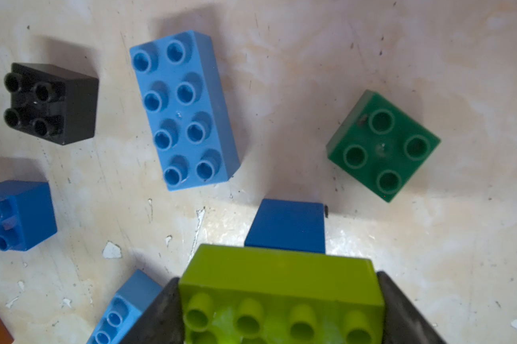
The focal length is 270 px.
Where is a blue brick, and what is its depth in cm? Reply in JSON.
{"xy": [287, 225], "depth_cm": 12.0}
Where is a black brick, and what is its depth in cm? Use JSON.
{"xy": [51, 102], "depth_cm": 12.7}
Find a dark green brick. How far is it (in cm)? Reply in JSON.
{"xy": [383, 147], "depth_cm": 10.8}
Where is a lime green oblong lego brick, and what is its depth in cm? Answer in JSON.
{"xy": [280, 279], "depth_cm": 8.5}
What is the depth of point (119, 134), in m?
0.149
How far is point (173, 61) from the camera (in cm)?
11.1
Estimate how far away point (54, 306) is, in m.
0.181
